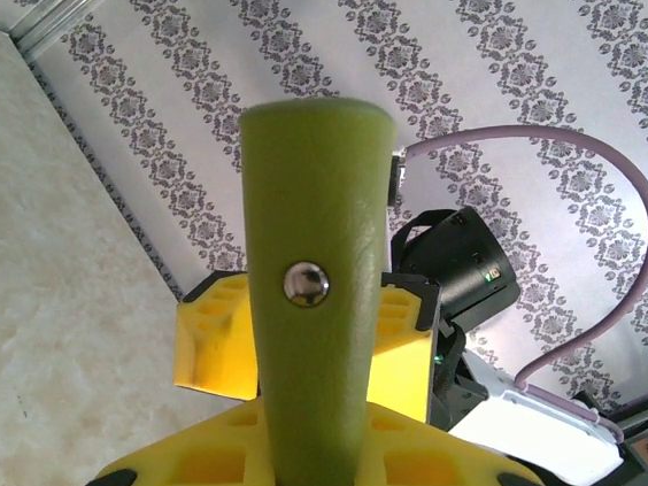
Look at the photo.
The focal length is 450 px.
Input: Can you see whether the round metal snap stud at <306, 283> or point <83, 5> is farther from the camera?
Output: Point <83, 5>
Input: What is the Euclidean distance between point <423, 75> and the round metal snap stud at <306, 283> (centimetres)?
Output: Roughly 69.0cm
Input: Say the depth of point <369, 52>. Report lengths in centimetres.
Output: Roughly 68.5cm
Input: Say whether point <423, 75> is located less than 50cm from the camera that shot this. Return a boolean.
Output: False
Input: From this vantage point, how far off is point <92, 357> (centimetres)?
Output: Roughly 47.7cm
Input: What depth would a depth sensor at the camera report for point <49, 82> (centimetres)?
Output: Roughly 75.1cm
Input: In this picture, how far from the camera is point <182, 247> (centimetres)?
Output: Roughly 76.4cm
Input: Depth reading at point <546, 231> (centimetres)?
Output: Roughly 69.2cm
